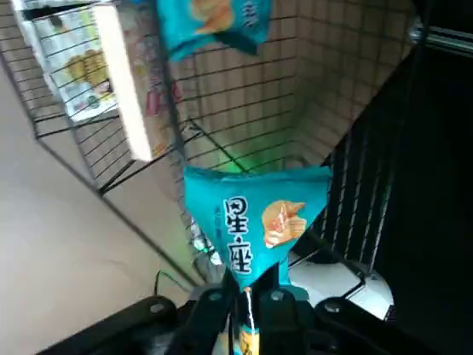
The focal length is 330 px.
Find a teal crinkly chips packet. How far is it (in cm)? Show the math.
Pixel: (252, 216)
Edge pixels: (257, 174), (257, 277)
Span in pixels = 277 - 174 = 103 px
Actual span ≈ 3.8 cm
Depth = focal length × actual span / span in pixels = 330 × 3.8 / 103 = 12.2 cm
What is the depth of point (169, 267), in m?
0.722
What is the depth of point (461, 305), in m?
0.696
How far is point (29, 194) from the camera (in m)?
0.492
